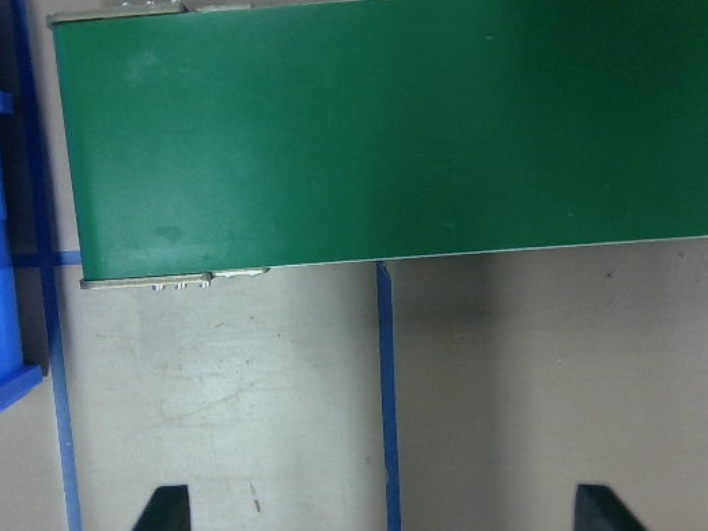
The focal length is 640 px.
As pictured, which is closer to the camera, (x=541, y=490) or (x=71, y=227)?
(x=71, y=227)

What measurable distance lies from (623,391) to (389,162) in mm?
255

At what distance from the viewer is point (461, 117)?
0.382 meters

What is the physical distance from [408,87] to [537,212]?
0.108 meters

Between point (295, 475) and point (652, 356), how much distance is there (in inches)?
11.06

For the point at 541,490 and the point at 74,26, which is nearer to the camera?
the point at 74,26

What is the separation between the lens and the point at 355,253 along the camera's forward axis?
1.266 feet

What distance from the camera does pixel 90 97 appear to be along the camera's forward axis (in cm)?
37.5

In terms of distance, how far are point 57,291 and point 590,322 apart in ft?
1.272

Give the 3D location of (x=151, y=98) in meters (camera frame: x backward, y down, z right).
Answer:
(-0.376, -0.099, -0.120)

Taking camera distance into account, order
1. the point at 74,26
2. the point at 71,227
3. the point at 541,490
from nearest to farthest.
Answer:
the point at 74,26, the point at 71,227, the point at 541,490

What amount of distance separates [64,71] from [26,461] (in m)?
0.292

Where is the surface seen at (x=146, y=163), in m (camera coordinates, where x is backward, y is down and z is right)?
(-0.380, -0.061, -0.125)

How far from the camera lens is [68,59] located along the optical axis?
1.219ft

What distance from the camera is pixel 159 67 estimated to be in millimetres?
375

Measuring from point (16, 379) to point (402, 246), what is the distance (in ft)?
0.911

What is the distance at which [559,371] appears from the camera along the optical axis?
0.472 meters

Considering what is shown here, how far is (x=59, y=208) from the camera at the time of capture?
1.466 feet

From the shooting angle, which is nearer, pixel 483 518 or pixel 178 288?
pixel 178 288

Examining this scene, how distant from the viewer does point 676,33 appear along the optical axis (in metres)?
0.378

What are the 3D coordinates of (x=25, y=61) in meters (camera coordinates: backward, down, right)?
(-0.431, -0.139, -0.225)

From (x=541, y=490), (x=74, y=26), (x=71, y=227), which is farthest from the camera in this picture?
(x=541, y=490)

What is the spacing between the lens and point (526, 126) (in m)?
0.383
